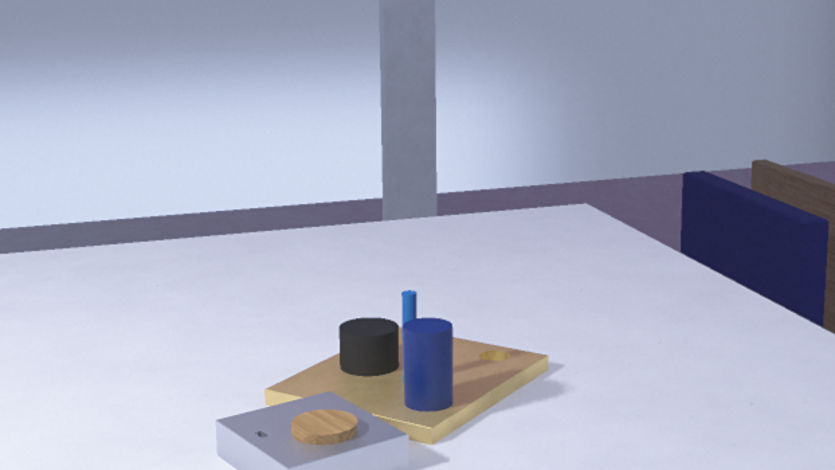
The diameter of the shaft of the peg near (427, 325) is 34 mm.
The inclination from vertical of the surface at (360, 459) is 0°.
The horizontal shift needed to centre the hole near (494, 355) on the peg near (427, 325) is 107 mm.
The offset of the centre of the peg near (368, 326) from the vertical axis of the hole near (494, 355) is 95 mm.
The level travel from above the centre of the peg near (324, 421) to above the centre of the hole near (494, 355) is 209 mm.
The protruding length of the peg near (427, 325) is 56 mm.
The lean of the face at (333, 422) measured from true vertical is 90°.
